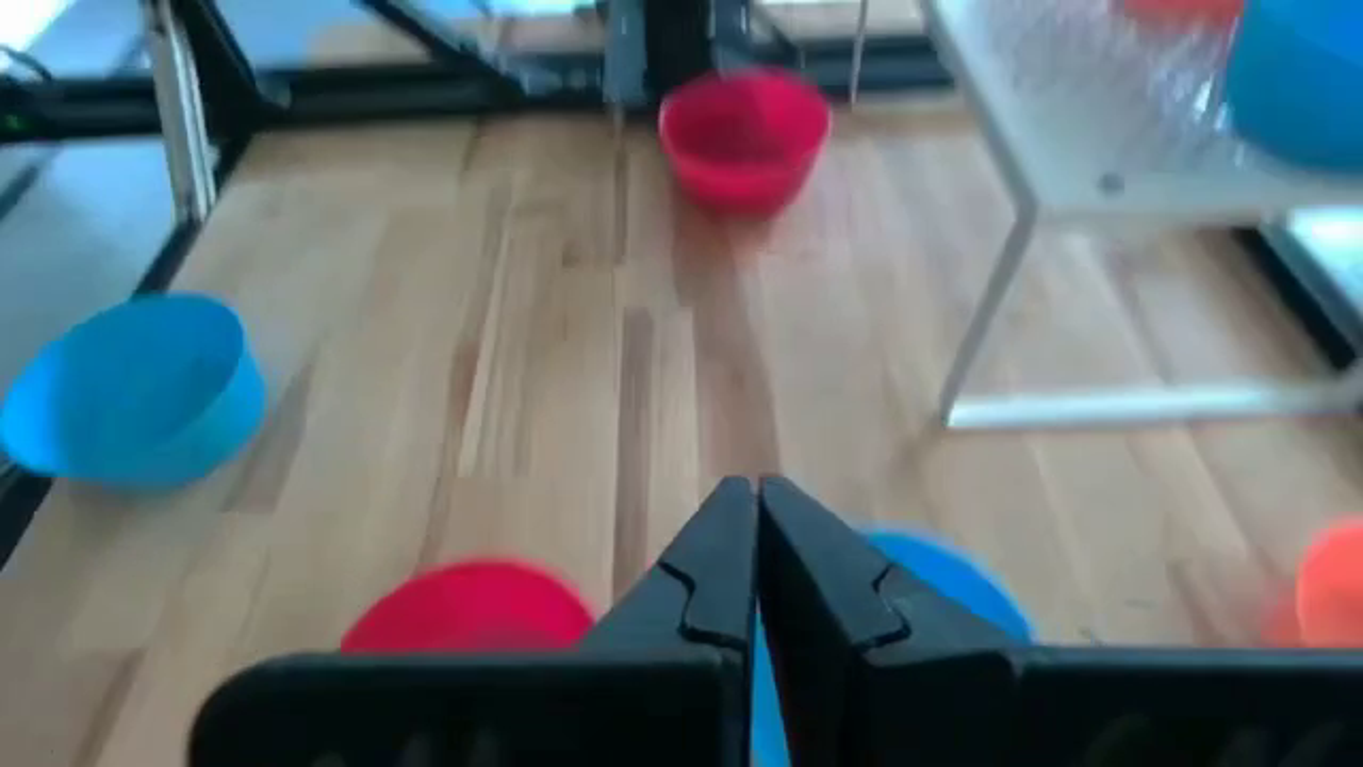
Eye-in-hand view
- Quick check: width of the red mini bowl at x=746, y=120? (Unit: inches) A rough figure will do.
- It measures about 4 inches.
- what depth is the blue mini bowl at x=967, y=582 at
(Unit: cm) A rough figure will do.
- The depth is 30 centimetres.
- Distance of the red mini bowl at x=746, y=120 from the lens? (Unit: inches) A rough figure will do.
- I'd say 21 inches.
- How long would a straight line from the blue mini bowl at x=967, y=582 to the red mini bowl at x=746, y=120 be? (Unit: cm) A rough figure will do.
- Straight line: 37 centimetres.
